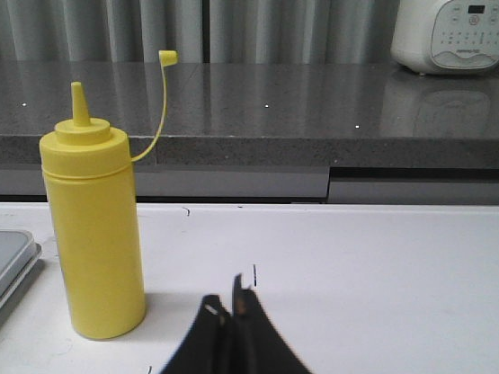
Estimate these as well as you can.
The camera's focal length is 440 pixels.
1. How far should you strafe to line up with the bottle located at (94, 234)?
left 9.7 cm
2. What's the along-axis gap between the gripper tips and the bottle located at (94, 234)?
~19.5 cm
